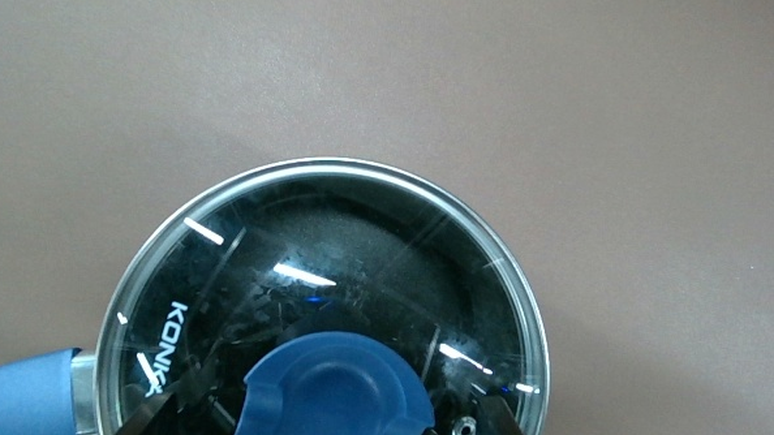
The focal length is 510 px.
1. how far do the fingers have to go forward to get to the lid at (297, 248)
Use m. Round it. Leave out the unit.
0.04
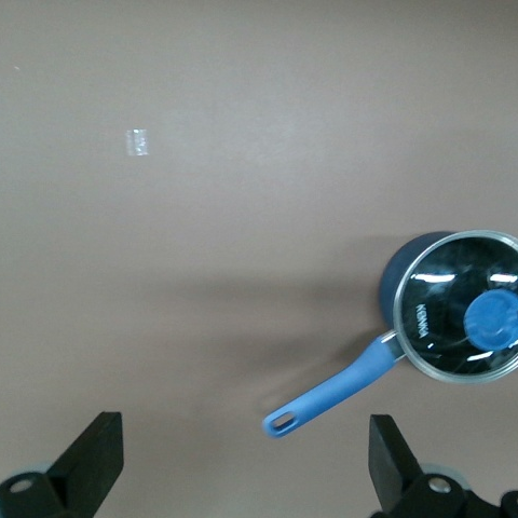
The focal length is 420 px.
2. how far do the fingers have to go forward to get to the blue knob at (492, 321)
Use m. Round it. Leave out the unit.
0.25
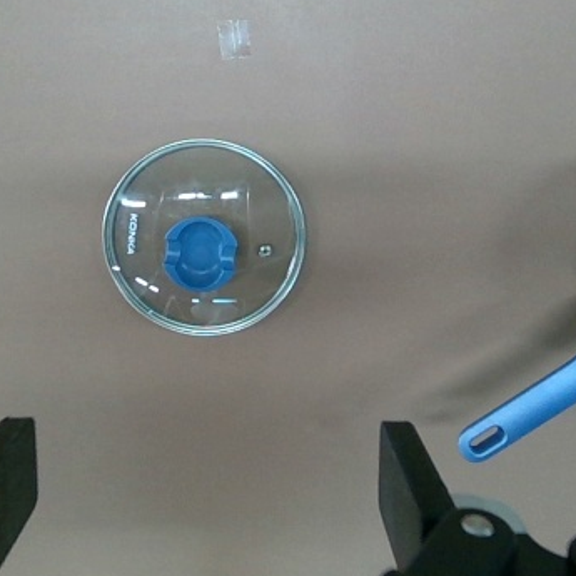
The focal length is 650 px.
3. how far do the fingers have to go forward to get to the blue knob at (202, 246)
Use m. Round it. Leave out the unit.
0.34
